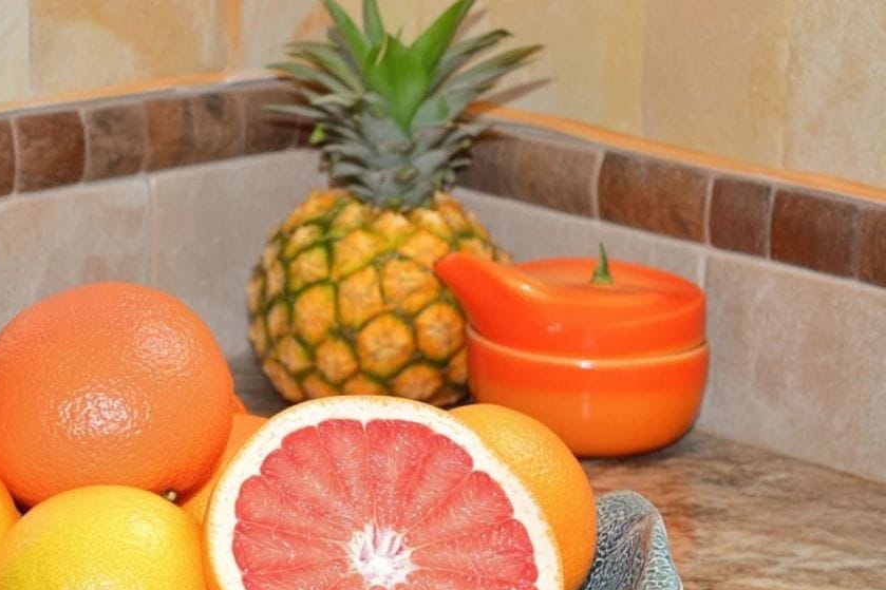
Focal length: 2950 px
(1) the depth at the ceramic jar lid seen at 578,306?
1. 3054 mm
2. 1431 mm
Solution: 2.
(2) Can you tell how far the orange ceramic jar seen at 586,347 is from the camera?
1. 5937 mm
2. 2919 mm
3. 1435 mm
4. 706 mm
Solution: 3.
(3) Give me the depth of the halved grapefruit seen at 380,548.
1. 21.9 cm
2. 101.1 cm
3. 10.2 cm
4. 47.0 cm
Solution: 2.
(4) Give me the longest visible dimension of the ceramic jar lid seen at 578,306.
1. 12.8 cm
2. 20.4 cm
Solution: 1.
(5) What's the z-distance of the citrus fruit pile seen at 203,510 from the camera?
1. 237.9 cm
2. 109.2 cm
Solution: 2.
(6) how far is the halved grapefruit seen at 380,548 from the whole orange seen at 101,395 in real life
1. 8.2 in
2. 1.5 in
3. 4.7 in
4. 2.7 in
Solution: 3.
